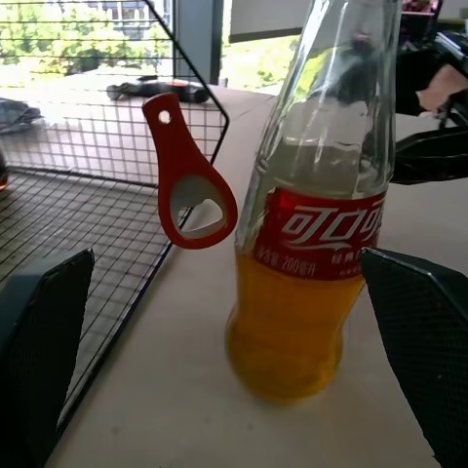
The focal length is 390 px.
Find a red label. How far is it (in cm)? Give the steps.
Position in the image: (313, 238)
Endpoints: (259, 232), (377, 237)
Span in pixels = √((377 − 259)² + (237 − 232)²) = 118 px
Real span ≈ 4.5 cm
Depth = focal length × real span / span in pixels = 390 × 4.5 / 118 = 14.9 cm
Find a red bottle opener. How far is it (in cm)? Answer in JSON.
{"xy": [189, 180], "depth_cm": 18.0}
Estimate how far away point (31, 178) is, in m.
0.367
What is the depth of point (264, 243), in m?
0.154
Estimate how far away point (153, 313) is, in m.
0.222
